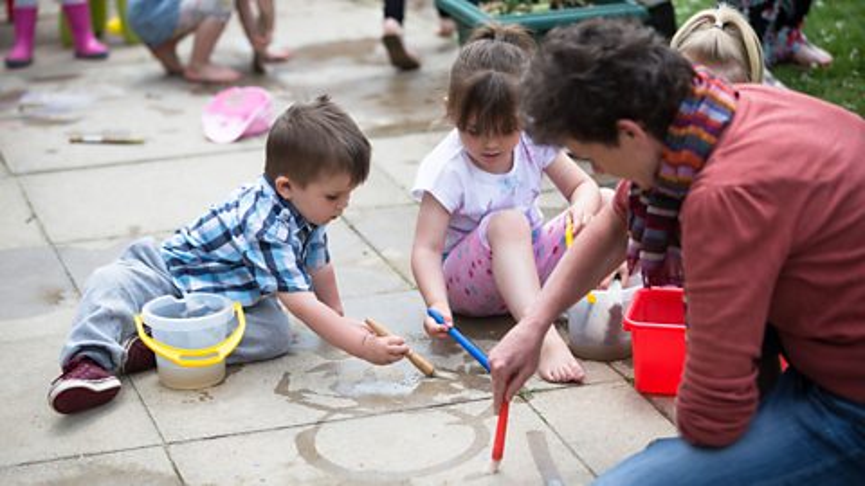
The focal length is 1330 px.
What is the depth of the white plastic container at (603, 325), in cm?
356.1
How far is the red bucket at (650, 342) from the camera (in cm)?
332.2
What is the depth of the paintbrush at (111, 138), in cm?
564.5
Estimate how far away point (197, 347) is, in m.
3.420
